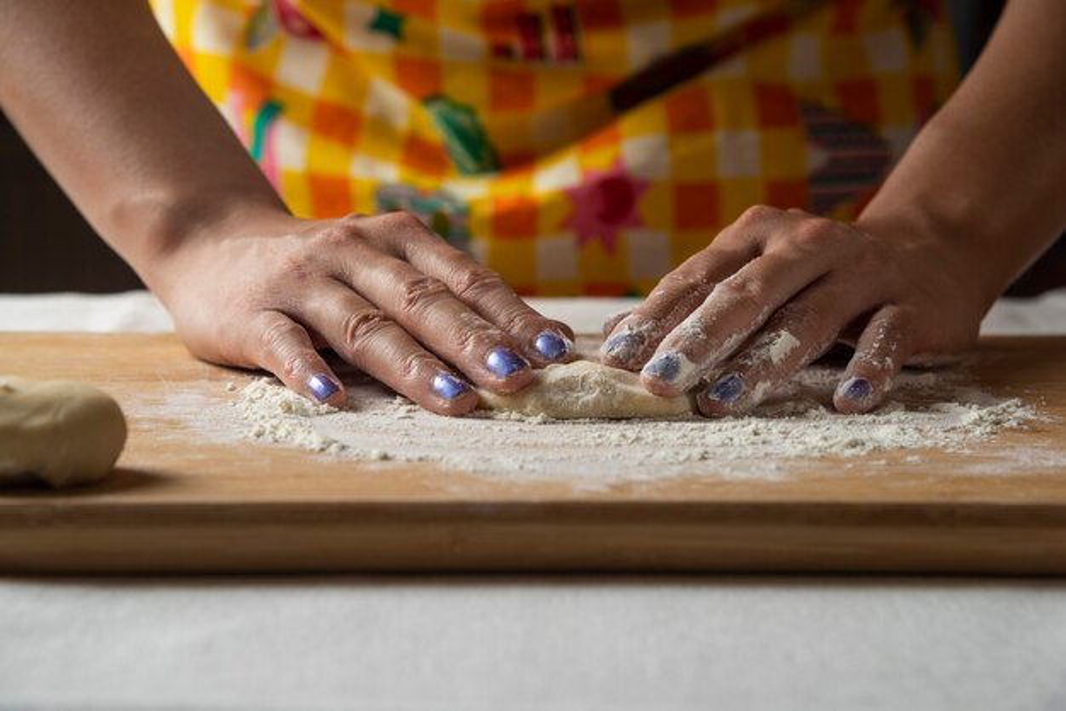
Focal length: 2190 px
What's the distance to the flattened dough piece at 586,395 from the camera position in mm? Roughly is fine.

864 mm

